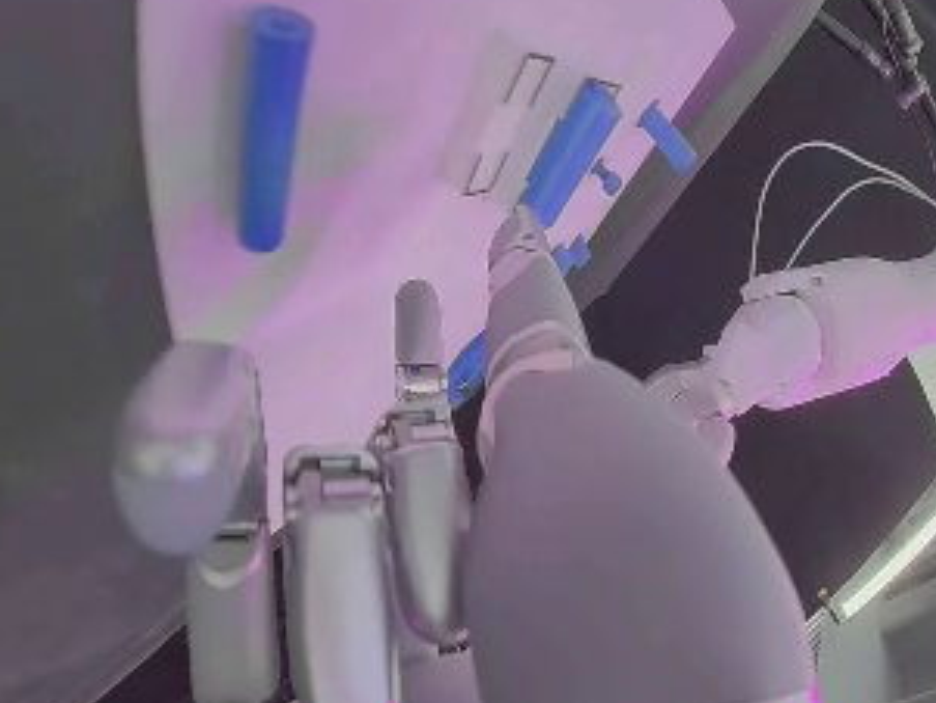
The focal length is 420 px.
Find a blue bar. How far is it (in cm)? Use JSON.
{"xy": [278, 35], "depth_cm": 6.3}
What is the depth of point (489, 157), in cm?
15.3
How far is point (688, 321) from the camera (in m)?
0.824
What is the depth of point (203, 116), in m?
0.071
